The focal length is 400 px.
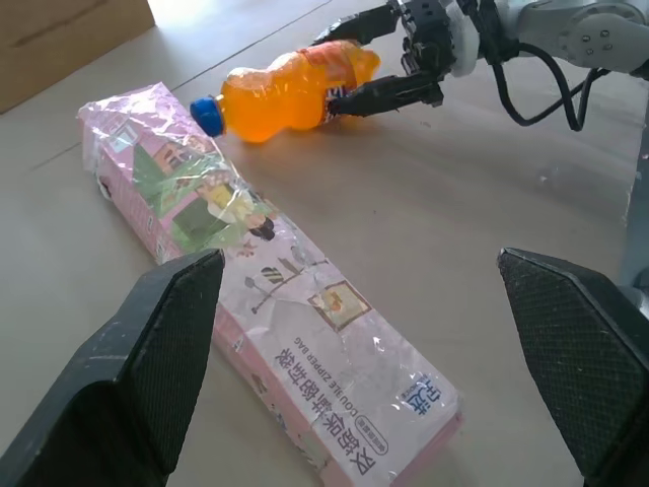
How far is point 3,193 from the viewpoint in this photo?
28.8 centimetres

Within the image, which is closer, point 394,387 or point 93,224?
point 394,387

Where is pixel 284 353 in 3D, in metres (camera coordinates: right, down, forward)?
(-0.017, 0.046, 0.171)

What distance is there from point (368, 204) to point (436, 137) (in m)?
0.109

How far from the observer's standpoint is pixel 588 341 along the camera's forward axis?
0.222 feet

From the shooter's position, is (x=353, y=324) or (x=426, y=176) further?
(x=426, y=176)

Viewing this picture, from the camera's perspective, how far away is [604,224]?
0.294m

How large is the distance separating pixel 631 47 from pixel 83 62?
1.564 feet

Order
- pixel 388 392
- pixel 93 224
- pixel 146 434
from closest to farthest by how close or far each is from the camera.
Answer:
pixel 146 434
pixel 388 392
pixel 93 224

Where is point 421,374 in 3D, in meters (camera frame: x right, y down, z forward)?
(0.042, 0.056, 0.171)

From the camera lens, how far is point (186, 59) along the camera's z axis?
422 mm

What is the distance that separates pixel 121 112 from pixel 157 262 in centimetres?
10.4

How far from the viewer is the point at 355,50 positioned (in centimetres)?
32.1

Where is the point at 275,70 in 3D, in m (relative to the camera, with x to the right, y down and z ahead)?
(-0.037, -0.131, 0.299)

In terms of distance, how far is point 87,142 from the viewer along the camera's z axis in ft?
0.860

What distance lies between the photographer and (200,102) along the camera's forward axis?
0.934 ft

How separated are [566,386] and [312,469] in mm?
148

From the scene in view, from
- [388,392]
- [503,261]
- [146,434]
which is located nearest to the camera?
[146,434]

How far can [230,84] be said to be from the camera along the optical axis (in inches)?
11.39

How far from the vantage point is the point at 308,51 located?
1.018ft

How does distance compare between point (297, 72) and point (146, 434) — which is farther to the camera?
point (297, 72)

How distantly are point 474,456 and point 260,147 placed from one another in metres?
0.265

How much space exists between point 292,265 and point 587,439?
5.62 inches
